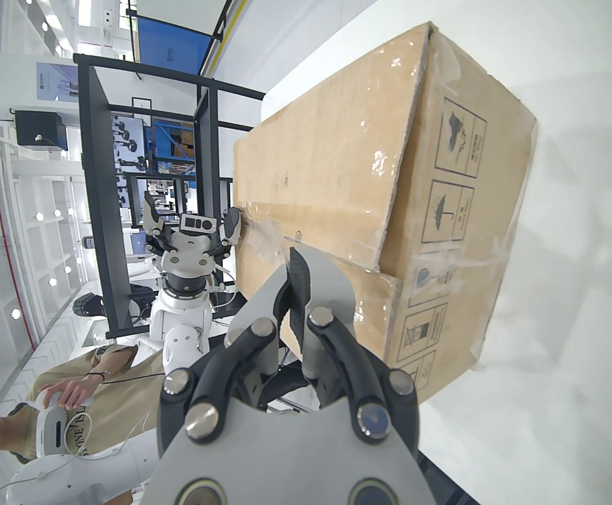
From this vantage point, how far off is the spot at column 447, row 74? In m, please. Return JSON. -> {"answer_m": 0.104}
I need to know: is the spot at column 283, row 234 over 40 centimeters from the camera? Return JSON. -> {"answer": false}
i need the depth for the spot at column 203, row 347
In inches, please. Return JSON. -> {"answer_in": 16.6}
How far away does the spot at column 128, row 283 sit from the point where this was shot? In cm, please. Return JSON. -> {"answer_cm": 87.9}
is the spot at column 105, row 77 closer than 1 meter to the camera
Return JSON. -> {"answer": false}
